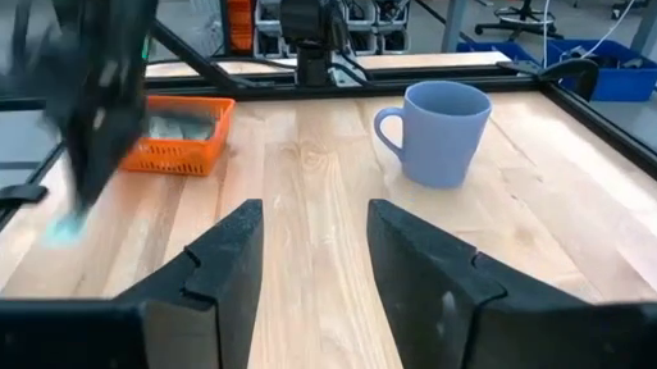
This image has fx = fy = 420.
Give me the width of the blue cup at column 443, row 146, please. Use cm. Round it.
About 10 cm.
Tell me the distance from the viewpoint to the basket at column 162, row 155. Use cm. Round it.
About 49 cm.
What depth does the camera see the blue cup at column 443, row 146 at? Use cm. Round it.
About 43 cm.
